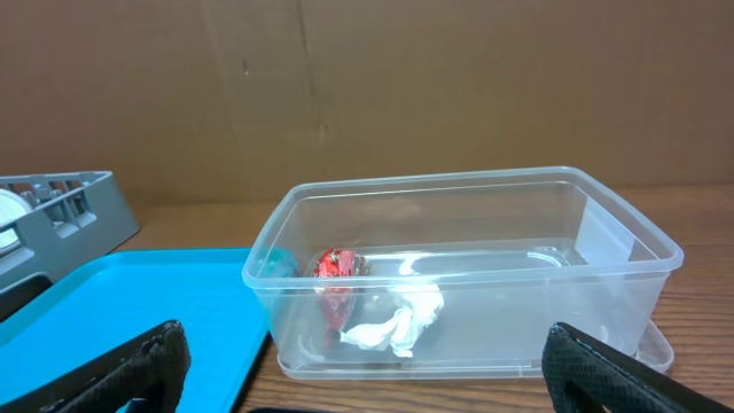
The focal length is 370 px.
> left or right for the tub at (x=460, y=230)
right
> distance from camera to the tub at (x=460, y=230) (metres)? Leave out the unit.
0.442
